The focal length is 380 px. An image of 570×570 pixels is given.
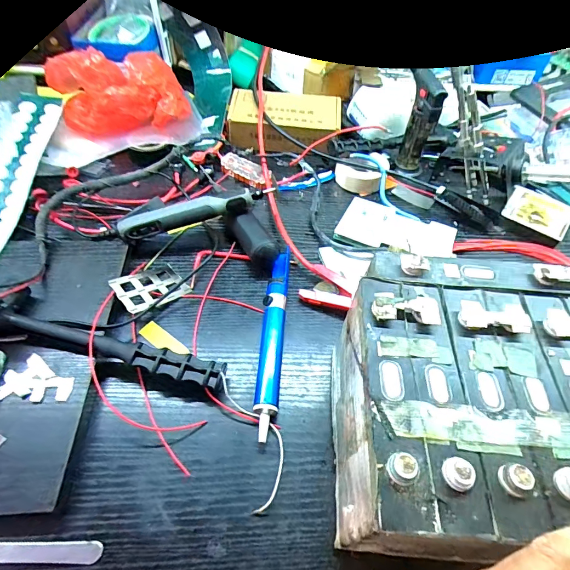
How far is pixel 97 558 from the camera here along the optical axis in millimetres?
241

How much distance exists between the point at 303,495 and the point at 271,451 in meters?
0.037

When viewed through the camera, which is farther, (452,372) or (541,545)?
(452,372)

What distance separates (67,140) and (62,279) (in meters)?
0.229

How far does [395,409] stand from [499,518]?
2.55 inches

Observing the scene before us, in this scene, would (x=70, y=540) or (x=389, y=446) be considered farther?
(x=70, y=540)

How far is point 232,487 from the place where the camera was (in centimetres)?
26.9

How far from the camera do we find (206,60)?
0.589 metres

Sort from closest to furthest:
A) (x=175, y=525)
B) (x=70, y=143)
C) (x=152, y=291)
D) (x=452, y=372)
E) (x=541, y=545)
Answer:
1. (x=541, y=545)
2. (x=452, y=372)
3. (x=175, y=525)
4. (x=152, y=291)
5. (x=70, y=143)

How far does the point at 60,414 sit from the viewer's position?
276mm

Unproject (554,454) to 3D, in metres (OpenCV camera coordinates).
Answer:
(0.140, 0.088, 0.198)

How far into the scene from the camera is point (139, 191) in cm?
47.7

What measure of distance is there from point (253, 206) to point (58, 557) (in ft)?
1.165

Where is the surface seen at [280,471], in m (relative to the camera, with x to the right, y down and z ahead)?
(-0.003, 0.132, 0.270)

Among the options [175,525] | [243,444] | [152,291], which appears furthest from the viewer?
[152,291]

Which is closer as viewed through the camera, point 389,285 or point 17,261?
point 389,285

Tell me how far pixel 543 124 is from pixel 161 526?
657mm

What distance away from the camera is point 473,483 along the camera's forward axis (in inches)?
7.22

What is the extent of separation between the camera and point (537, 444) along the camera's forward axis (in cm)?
20.0

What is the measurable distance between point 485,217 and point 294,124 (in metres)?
0.265

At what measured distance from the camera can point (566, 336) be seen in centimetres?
24.0

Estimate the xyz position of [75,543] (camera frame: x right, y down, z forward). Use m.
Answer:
(-0.134, 0.165, 0.243)

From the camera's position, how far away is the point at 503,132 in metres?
0.576
